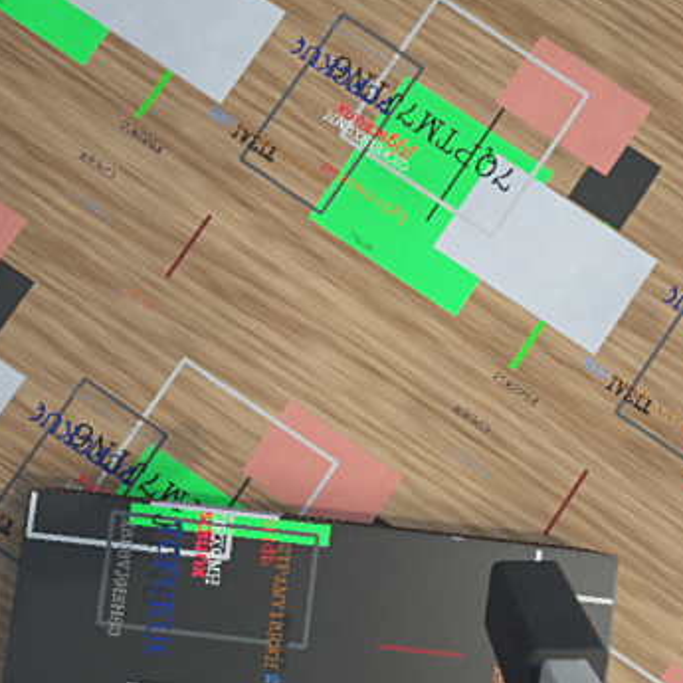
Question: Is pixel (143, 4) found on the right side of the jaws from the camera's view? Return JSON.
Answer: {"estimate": false}

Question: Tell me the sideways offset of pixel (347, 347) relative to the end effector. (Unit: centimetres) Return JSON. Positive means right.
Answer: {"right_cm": 3.0}

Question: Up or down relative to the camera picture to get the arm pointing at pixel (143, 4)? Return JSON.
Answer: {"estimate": "up"}

